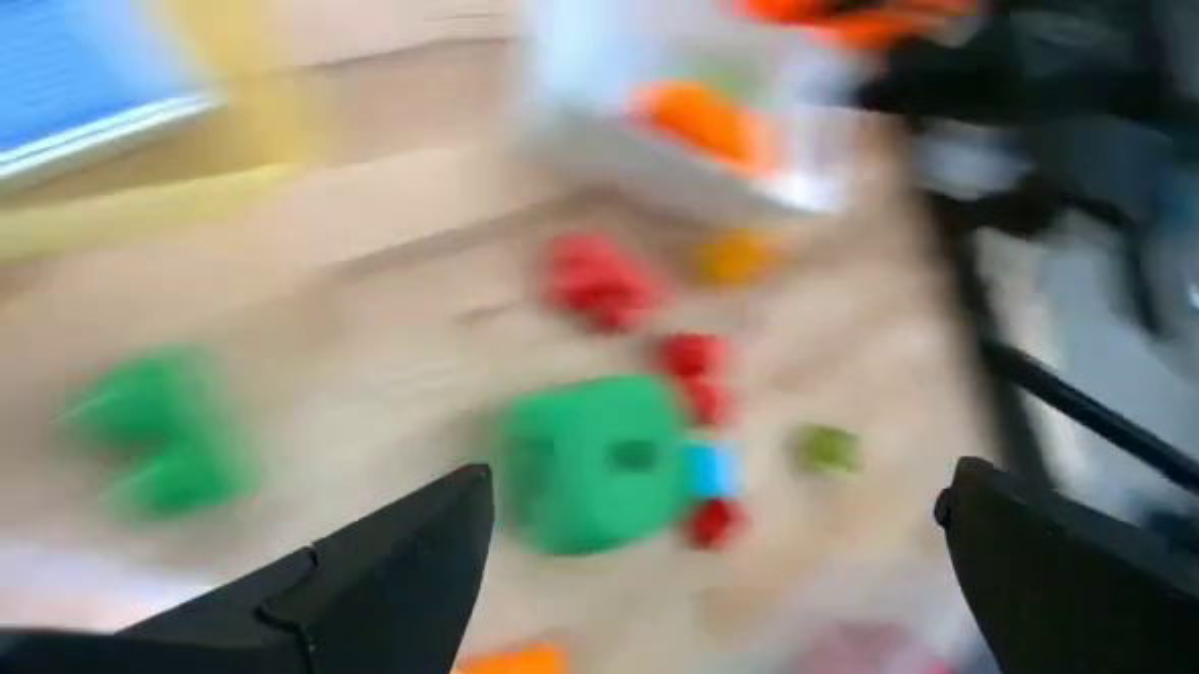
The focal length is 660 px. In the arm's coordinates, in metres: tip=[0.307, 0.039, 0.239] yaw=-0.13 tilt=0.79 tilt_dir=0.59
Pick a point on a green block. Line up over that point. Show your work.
Green block: at (595, 457)
Spot straight below the gripper: (355, 474)
Offset right in the picture ≈ 0.084 m
Offset up in the picture ≈ 0.008 m
Picture right, in the arm's axes = (cos(yaw), sin(yaw)) = (cos(-0.13), sin(-0.13)) = (0.992, -0.130)
Picture up, in the arm's axes = (-sin(yaw), cos(yaw)) = (0.130, 0.992)
Move = offset right * picture right + offset up * picture up = 0.084 * (0.992, -0.130) + 0.008 * (0.130, 0.992) = (0.084, -0.003) m
New position = tip + move = (0.307, 0.039) + (0.084, -0.003) = (0.391, 0.036) m
Distance to move = sqrt(0.084^2 + (-0.003)^2) = 0.084 m
Lined up before the move (within 0.02 m)? 0.084 >= 0.02, so no
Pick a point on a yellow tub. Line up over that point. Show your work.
Yellow tub: at (196, 172)
Spot straight below the gripper: (355, 474)
Offset right in the picture ≈ -0.074 m
Offset up in the picture ≈ 0.132 m
Picture right, in the arm's axes = (cos(yaw), sin(yaw)) = (cos(-0.13), sin(-0.13)) = (0.992, -0.130)
Picture up, in the arm's axes = (-sin(yaw), cos(yaw)) = (0.130, 0.992)
Move = offset right * picture right + offset up * picture up = -0.074 * (0.992, -0.130) + 0.132 * (0.130, 0.992) = (-0.056, 0.141) m
New position = tip + move = (0.307, 0.039) + (-0.056, 0.141) = (0.251, 0.180) m
Distance to move = sqrt((-0.056)^2 + 0.141^2) = 0.152 m
Lined up before the move (within 0.02 m)? 0.152 >= 0.02, so no
